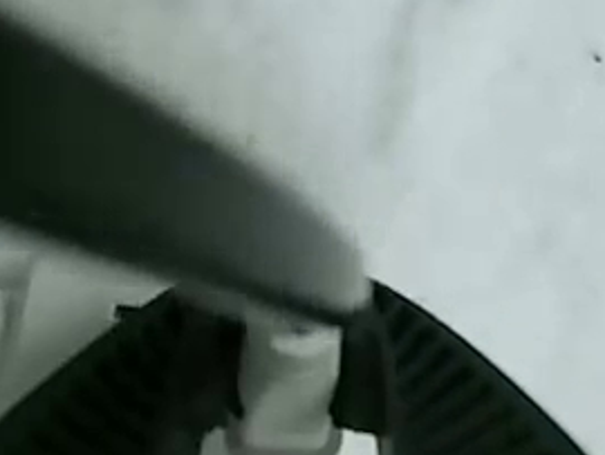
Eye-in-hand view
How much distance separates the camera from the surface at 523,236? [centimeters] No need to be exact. about 16 centimeters
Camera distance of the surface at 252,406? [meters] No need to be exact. about 0.12 meters
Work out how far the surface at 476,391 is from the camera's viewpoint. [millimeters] about 113 millimeters
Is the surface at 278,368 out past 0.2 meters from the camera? no
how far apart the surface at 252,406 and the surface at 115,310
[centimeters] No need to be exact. about 5 centimeters
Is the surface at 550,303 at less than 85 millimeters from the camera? no
